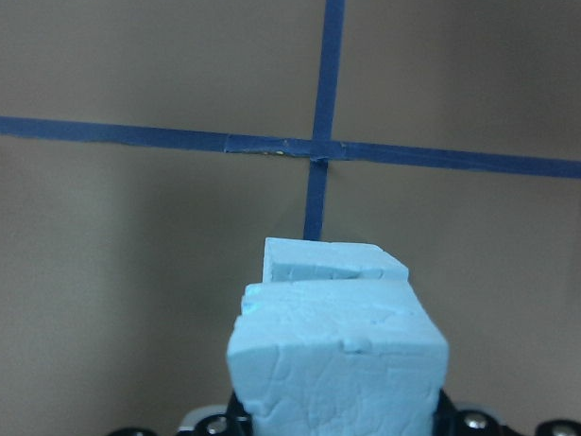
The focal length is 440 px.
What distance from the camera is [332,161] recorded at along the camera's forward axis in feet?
0.771

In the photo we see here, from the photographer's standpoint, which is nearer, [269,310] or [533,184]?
[269,310]

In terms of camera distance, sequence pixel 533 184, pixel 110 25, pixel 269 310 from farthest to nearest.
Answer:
pixel 533 184 > pixel 110 25 > pixel 269 310

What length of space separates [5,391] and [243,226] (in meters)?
0.159

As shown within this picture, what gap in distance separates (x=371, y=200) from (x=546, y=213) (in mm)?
101

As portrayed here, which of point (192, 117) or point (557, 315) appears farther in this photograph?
point (557, 315)

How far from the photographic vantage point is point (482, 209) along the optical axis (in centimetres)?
24.3

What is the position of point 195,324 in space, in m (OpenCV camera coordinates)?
(-0.053, 0.059, 0.242)

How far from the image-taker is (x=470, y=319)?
0.822 feet

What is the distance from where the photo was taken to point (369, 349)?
116 millimetres

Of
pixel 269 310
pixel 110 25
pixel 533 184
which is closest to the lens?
pixel 269 310

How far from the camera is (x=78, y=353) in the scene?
240mm

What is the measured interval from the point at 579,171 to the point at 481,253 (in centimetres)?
7.2

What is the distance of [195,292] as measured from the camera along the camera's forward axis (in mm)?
240

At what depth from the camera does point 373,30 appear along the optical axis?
8.98 inches

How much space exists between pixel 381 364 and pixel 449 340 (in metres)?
0.154

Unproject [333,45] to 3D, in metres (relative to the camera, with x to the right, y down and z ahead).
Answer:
(0.022, -0.089, 0.228)

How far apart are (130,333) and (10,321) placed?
0.207 feet

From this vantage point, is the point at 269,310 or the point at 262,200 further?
the point at 262,200

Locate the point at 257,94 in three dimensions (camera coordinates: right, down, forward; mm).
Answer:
(-17, -64, 229)

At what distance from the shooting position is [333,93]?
0.231m

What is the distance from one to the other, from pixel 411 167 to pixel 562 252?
0.103 metres

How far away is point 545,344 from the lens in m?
0.255
